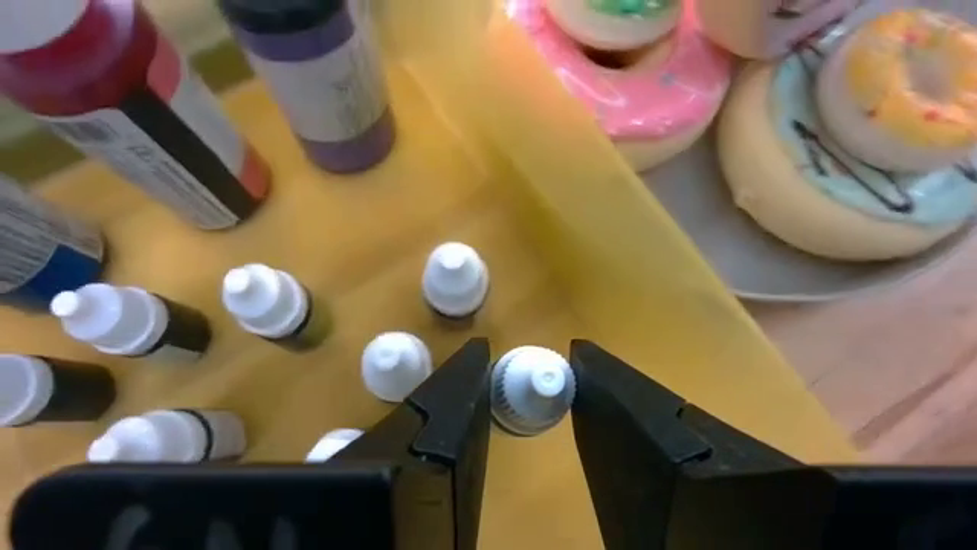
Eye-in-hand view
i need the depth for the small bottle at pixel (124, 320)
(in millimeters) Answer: It's about 121 millimeters away.
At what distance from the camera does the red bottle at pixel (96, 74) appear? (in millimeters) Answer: Roughly 99 millimeters.
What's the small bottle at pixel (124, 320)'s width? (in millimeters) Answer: That'd be about 17 millimeters.
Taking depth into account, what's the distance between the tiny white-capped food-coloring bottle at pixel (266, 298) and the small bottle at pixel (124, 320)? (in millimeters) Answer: Best guess: 37 millimeters.
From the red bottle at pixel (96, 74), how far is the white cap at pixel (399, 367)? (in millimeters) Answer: Roughly 86 millimeters.
